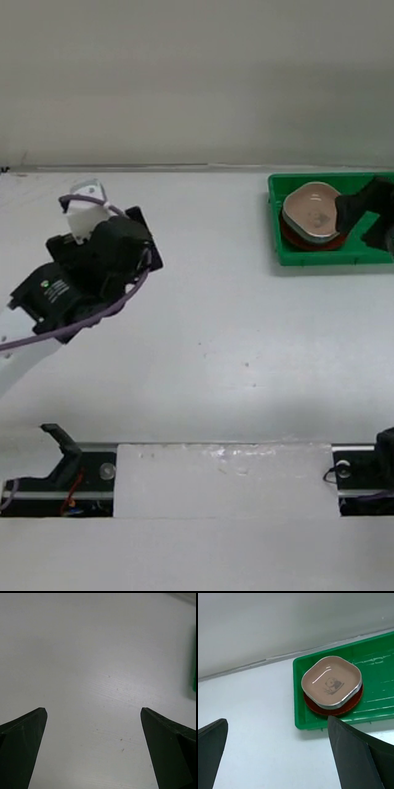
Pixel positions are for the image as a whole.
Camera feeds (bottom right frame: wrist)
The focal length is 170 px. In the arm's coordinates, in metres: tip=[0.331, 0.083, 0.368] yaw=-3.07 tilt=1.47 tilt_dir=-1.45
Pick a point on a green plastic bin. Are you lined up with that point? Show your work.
Green plastic bin: pixel (392, 675)
Where the gripper would land if lowered straight down: (338, 778)
Error right in the image ≈ 0.191 m
Error up in the image ≈ 0.244 m
Image right, in the arm's axes = (cos(yaw), sin(yaw)) = (cos(-3.07), sin(-3.07)) = (-0.997, -0.072)
Image up, in the arm's axes = (-sin(yaw), cos(yaw)) = (0.072, -0.997)
Move = error right × image right + error up × image up = 0.191 × (-0.997, -0.072) + 0.244 × (0.072, -0.997) = (-0.173, -0.257) m
New position = tip + move = (0.331, 0.083) + (-0.173, -0.257) = (0.158, -0.174) m
Distance to move = √((-0.173)² + (-0.257)²) = 0.310 m
Lined up (within 0.02 m)? 0.310 ≥ 0.02, so no
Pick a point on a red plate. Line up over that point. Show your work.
Red plate: pixel (318, 707)
Where the gripper would land if lowered straight down: (338, 778)
Error right in the image ≈ -0.019 m
Error up in the image ≈ 0.183 m
Image right, in the arm's axes = (cos(yaw), sin(yaw)) = (cos(-3.07), sin(-3.07)) = (-0.997, -0.072)
Image up, in the arm's axes = (-sin(yaw), cos(yaw)) = (0.072, -0.997)
Move = error right × image right + error up × image up = -0.019 × (-0.997, -0.072) + 0.183 × (0.072, -0.997) = (0.032, -0.181) m
New position = tip + move = (0.331, 0.083) + (0.032, -0.181) = (0.363, -0.098) m
Distance to move = √(0.032² + (-0.181)²) = 0.184 m
Lined up already (within 0.02 m)? 0.184 ≥ 0.02, so no
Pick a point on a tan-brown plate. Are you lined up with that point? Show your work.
Tan-brown plate: pixel (331, 682)
Where the gripper would land if lowered straight down: (338, 778)
Error right in the image ≈ 0.031 m, after correcting for the viewing angle (in raw pixels, the point is left of the landing spot)
Error up in the image ≈ 0.242 m
Image right, in the arm's axes = (cos(yaw), sin(yaw)) = (cos(-3.07), sin(-3.07)) = (-0.997, -0.072)
Image up, in the arm's axes = (-sin(yaw), cos(yaw)) = (0.072, -0.997)
Move = error right × image right + error up × image up = 0.031 × (-0.997, -0.072) + 0.242 × (0.072, -0.997) = (-0.013, -0.244) m
New position = tip + move = (0.331, 0.083) + (-0.013, -0.244) = (0.318, -0.161) m
Distance to move = √((-0.013)² + (-0.244)²) = 0.244 m
Lined up (within 0.02 m)? 0.244 ≥ 0.02, so no
